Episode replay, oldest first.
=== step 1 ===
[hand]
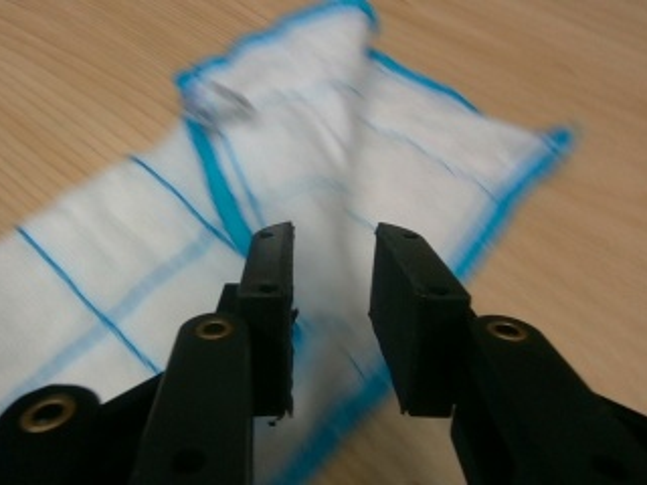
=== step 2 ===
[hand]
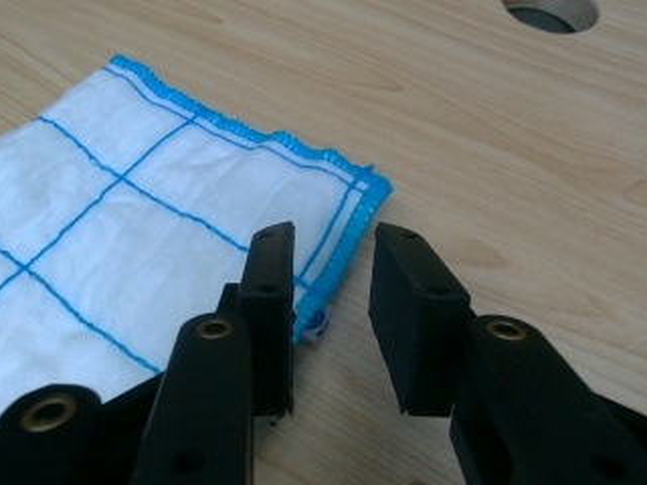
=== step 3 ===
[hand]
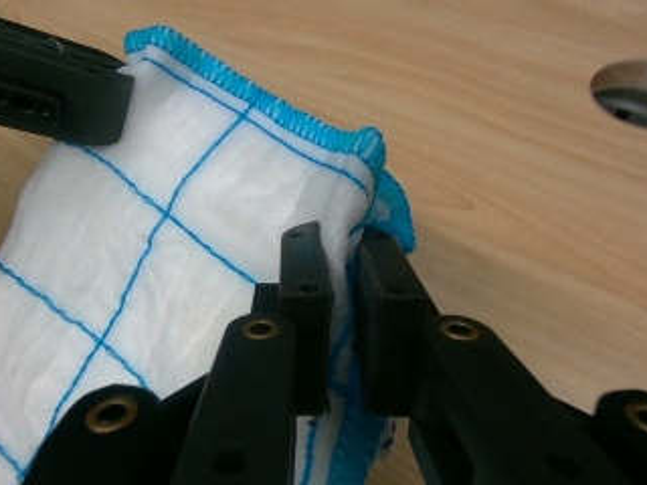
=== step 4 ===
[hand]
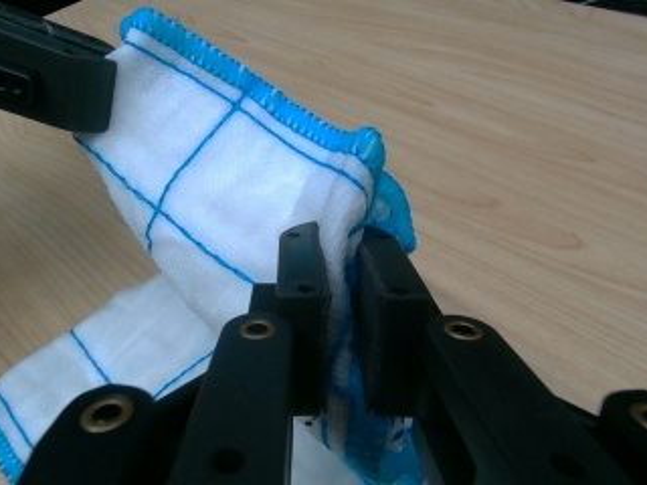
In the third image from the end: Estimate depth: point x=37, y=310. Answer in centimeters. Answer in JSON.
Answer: {"value_cm": 13.5}
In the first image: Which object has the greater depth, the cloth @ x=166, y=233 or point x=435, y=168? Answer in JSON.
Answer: {"value": "point x=435, y=168"}
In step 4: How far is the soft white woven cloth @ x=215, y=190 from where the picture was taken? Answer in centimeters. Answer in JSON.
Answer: {"value_cm": 10.8}
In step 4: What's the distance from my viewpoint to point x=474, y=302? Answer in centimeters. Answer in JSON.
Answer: {"value_cm": 19.7}
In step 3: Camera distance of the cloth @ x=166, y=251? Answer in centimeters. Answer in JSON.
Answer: {"value_cm": 11.7}
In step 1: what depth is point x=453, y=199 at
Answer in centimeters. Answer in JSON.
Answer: {"value_cm": 18.5}
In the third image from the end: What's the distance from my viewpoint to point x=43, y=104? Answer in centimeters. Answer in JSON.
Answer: {"value_cm": 18.3}
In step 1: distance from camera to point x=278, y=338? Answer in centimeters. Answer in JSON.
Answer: {"value_cm": 7.5}
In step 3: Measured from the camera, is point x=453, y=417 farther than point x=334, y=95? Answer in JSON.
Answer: {"value": false}
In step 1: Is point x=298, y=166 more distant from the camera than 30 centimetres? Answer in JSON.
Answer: {"value": false}
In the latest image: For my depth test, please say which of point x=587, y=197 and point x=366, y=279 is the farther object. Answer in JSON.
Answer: {"value": "point x=587, y=197"}
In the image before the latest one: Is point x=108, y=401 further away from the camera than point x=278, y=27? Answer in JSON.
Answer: {"value": false}
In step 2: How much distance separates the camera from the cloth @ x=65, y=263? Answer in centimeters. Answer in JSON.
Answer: {"value_cm": 14.4}
